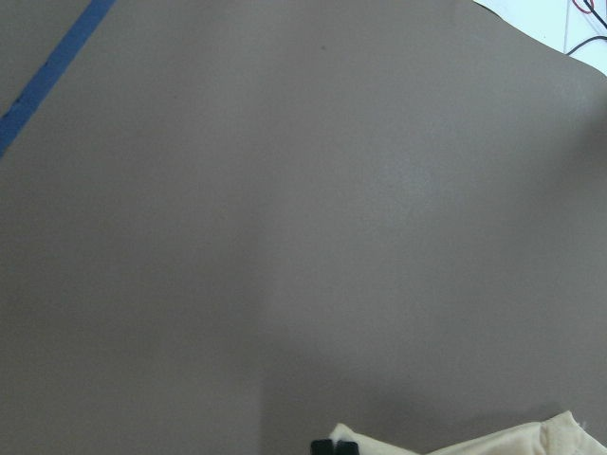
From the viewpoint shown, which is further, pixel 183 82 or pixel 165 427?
pixel 183 82

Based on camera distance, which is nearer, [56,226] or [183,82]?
[56,226]

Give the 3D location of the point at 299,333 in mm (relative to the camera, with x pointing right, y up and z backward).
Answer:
(-2, -51, -219)

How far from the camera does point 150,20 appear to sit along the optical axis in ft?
0.803

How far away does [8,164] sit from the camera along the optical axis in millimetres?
198

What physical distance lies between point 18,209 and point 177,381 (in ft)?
0.340

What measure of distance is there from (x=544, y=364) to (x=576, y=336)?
0.034m

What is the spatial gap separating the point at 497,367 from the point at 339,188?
0.136 meters

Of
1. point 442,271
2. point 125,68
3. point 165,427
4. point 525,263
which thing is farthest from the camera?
point 525,263

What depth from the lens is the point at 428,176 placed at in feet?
0.907

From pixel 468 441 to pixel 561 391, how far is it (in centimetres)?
7.4

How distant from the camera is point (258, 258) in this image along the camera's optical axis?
22.4 centimetres

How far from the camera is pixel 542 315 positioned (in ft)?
0.895

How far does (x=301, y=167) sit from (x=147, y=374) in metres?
0.131

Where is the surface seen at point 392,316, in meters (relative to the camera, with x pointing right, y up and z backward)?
(0.048, -0.047, -0.238)

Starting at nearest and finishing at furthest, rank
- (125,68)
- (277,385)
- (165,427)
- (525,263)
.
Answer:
(165,427), (277,385), (125,68), (525,263)

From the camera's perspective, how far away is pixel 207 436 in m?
0.191

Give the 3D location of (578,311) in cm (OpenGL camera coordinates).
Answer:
(17.6, -5.2, -28.3)

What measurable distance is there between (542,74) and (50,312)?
36.9 cm

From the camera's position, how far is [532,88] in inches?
13.23

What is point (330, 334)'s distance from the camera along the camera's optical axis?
224 mm

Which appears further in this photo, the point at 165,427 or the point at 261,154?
the point at 261,154

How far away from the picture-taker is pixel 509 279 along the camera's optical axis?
27.3cm
